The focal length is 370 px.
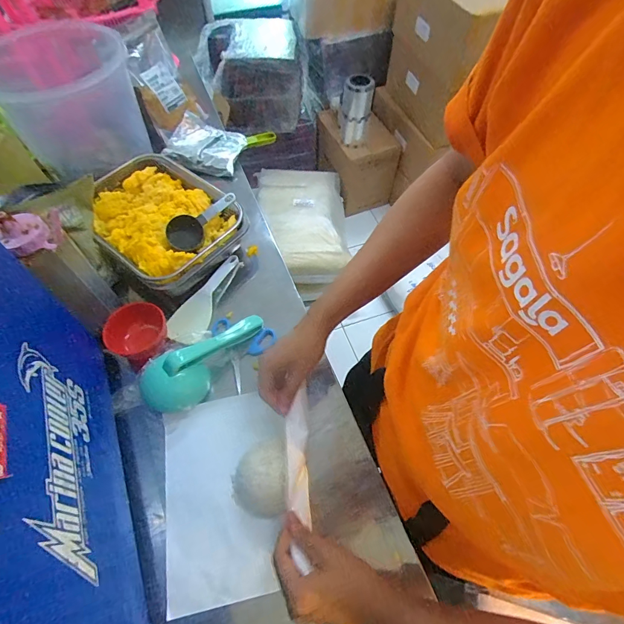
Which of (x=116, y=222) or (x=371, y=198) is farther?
(x=371, y=198)

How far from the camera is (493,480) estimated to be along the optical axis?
9.31 inches

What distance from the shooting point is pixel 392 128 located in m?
1.707

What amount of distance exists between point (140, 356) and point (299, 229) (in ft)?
3.474

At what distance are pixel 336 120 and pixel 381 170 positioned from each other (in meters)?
0.325

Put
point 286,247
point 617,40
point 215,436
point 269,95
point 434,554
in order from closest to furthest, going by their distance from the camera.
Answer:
point 617,40 < point 434,554 < point 215,436 < point 286,247 < point 269,95

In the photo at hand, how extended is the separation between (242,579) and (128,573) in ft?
0.580

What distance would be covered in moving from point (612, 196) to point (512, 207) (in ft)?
0.186

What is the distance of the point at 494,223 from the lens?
217 millimetres

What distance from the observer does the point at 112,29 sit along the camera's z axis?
0.783m

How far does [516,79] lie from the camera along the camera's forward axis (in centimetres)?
21.3

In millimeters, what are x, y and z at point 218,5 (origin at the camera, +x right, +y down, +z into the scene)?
(-563, -1838, 2192)

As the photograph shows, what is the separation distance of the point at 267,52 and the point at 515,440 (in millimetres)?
2017

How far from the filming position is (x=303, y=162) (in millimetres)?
1834

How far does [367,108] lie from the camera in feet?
5.153

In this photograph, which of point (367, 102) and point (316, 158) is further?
point (316, 158)

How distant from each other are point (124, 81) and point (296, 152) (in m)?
1.094

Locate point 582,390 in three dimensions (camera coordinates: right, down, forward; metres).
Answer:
(0.122, 0.035, 0.164)

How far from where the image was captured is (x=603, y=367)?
156mm

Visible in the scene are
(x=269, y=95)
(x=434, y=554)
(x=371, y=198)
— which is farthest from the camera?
(x=371, y=198)

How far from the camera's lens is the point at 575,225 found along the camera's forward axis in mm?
161

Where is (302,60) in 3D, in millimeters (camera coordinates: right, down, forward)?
(-42, -1133, 1643)

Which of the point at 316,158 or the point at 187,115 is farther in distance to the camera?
the point at 316,158
